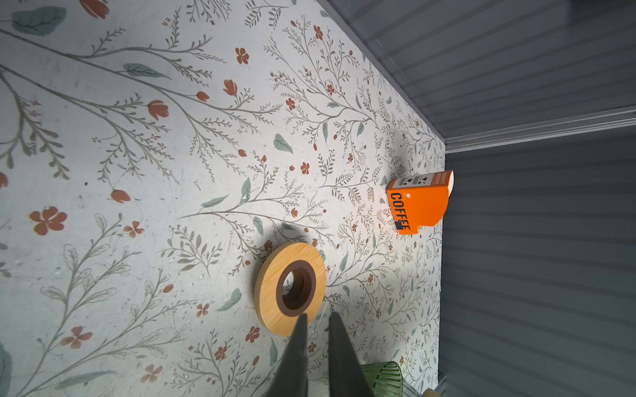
I'd like to know the width of the orange COFFEE box. Measure in cm.
=> 11
Give me the range from the camera to the orange COFFEE box. Measure in cm.
=> 43
